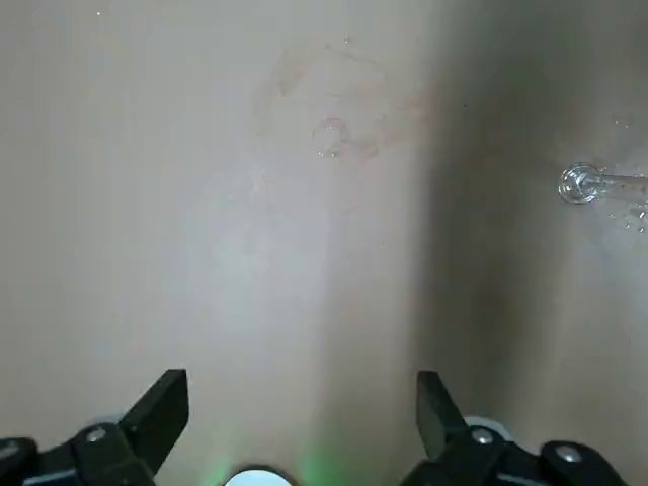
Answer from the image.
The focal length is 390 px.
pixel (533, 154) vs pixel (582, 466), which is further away Pixel (533, 154), it's more distant.
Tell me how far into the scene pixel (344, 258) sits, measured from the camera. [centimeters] I'd say 61.3 cm.
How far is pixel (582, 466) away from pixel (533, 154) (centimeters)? ~56.3 cm
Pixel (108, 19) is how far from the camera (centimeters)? Looks like 55.7 cm.
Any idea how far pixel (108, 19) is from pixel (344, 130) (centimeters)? Around 37.2 cm.
